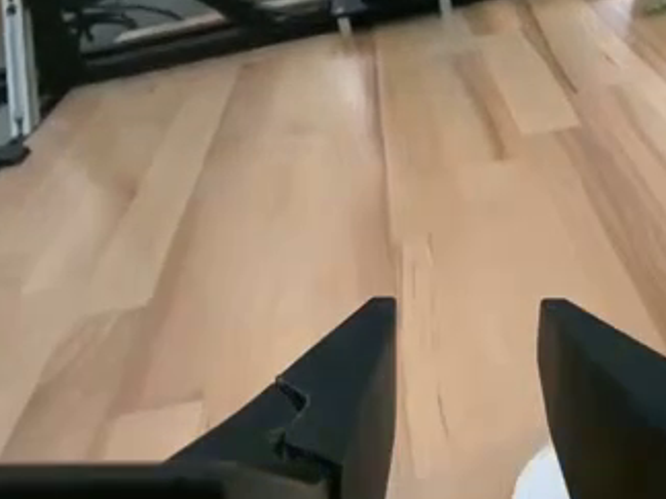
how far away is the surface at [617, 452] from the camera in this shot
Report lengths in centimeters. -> Around 7.4 centimeters.
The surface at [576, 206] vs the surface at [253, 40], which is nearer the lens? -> The surface at [576, 206].
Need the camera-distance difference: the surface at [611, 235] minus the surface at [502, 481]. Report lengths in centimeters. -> Close to 9.0 centimeters.
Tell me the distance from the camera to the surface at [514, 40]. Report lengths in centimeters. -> About 57.1 centimeters from the camera.
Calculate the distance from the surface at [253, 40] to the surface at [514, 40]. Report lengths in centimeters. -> 28.6 centimeters or so.
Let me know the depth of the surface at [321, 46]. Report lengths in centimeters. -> The surface at [321, 46] sits about 67.1 centimeters away.
